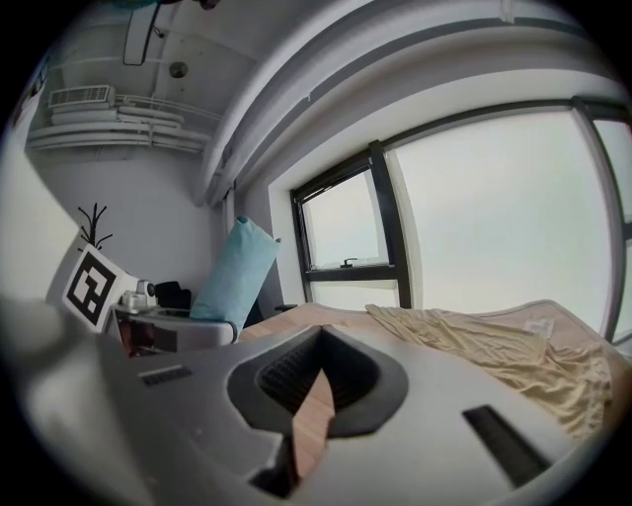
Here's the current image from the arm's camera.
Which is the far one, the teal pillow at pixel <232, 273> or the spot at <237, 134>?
spot at <237, 134>
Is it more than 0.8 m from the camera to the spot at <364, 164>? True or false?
True.
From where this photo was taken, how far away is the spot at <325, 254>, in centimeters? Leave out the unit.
139.3
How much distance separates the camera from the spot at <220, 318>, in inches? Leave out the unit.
5.0
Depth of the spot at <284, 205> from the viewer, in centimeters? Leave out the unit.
142.3
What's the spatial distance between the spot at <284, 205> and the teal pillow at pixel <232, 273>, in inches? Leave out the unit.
54.5
